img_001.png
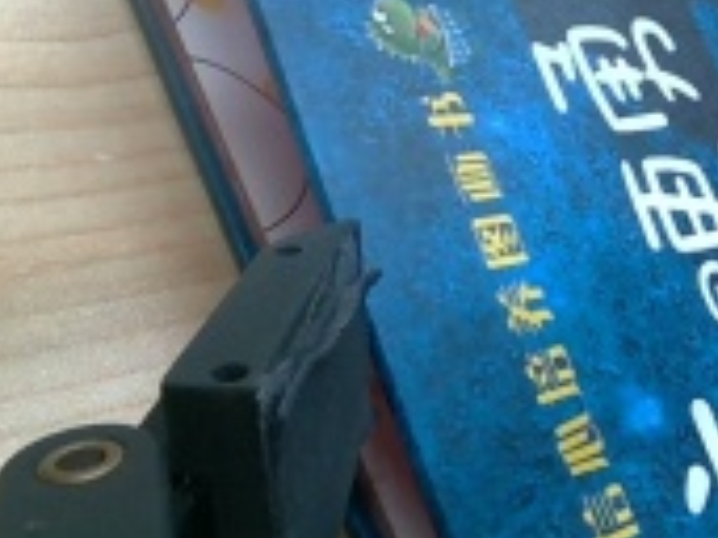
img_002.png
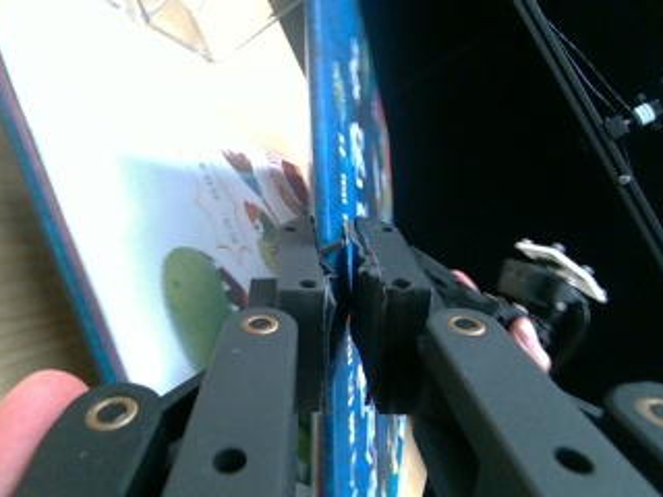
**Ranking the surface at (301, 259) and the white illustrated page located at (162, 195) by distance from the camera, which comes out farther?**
the white illustrated page located at (162, 195)

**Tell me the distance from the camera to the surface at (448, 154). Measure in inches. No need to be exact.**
50 inches

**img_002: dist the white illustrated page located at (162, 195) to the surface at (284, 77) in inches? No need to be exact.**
13 inches

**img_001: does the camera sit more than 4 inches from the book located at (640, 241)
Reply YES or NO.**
YES

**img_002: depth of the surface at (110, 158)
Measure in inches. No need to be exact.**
7 inches

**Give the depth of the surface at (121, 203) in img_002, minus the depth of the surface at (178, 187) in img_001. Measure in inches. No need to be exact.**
1 inch

